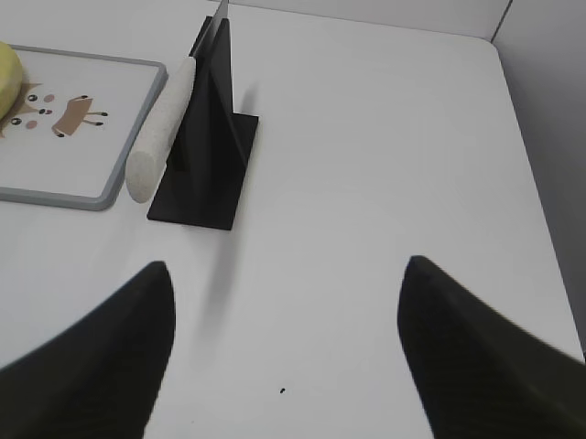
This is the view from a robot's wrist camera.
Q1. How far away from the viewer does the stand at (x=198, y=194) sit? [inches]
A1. 15.4

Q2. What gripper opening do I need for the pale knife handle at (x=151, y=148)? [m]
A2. 0.021

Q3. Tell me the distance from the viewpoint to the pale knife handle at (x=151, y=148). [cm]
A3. 26.4

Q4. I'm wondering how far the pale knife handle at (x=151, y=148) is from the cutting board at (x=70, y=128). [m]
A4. 0.255

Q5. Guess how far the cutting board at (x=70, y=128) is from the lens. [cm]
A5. 46.7

